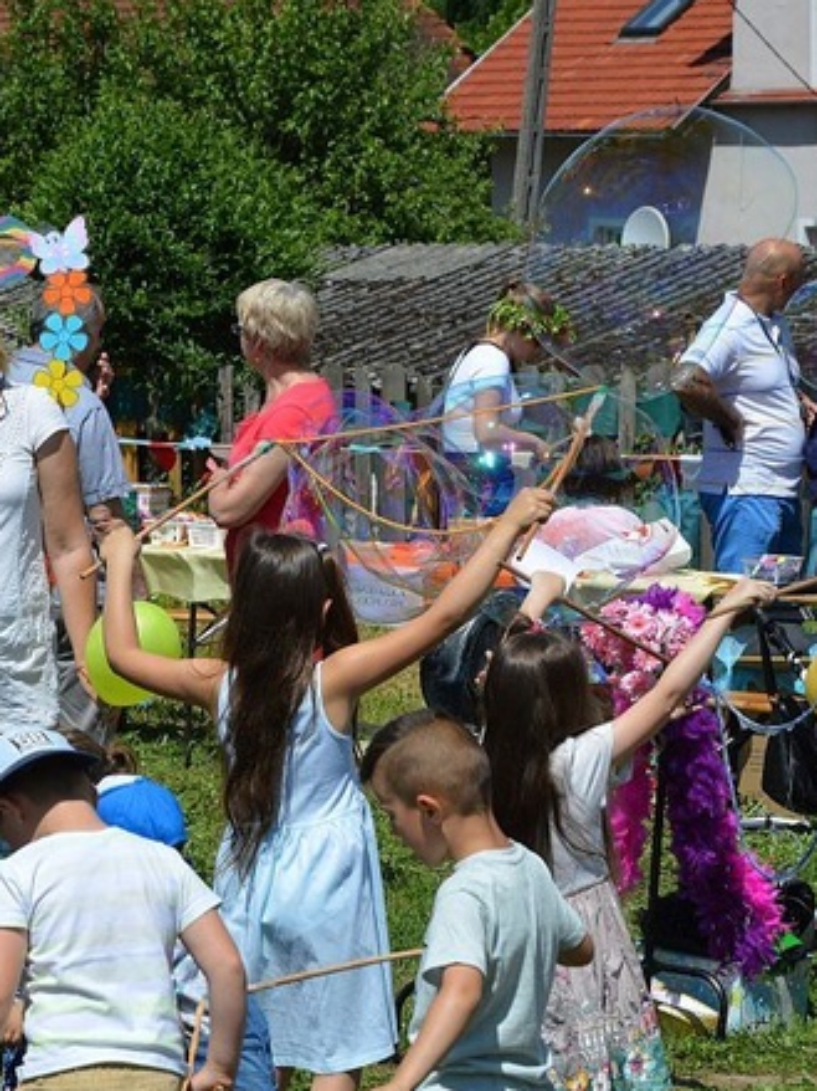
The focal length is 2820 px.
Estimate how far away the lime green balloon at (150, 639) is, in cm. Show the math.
Opposite edges: (136, 601), (135, 707)
Actual size ≈ 28.5 cm
Apparent size = √((136 - 135)² + (707 - 601)²) = 106 px
Distance = focal length · actual size / apparent size = 2820 · 28.5 / 106 = 758.2 cm
